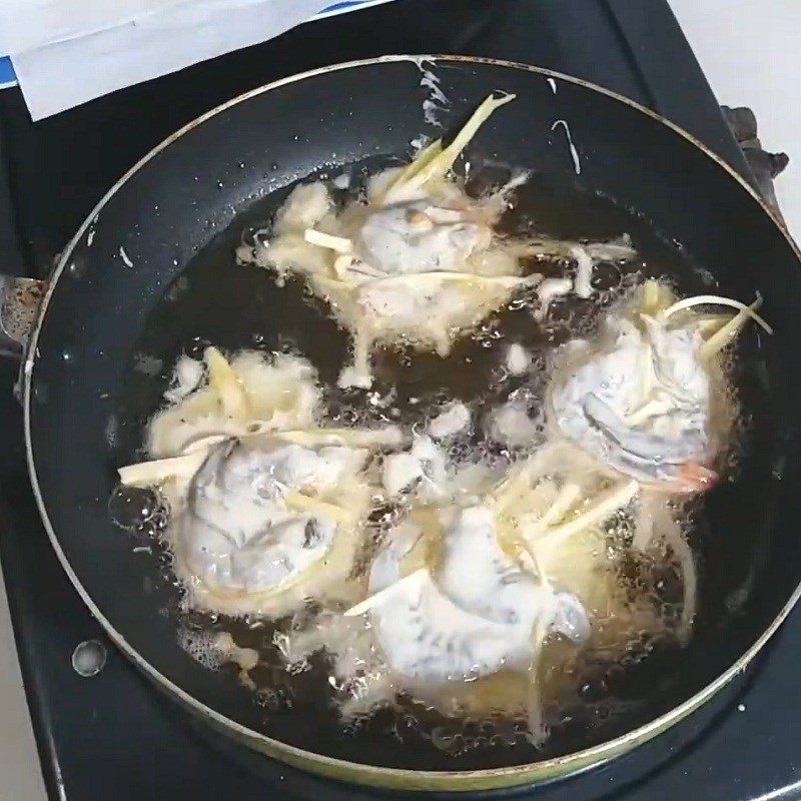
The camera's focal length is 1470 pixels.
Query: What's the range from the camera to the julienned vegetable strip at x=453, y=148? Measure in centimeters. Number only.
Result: 52.2
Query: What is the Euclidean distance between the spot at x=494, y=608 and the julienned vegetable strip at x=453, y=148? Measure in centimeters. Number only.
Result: 17.3
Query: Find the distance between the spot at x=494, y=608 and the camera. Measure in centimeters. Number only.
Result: 43.7
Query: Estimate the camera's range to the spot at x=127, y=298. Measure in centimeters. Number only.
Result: 50.1
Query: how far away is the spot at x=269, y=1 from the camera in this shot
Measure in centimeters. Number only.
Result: 49.3
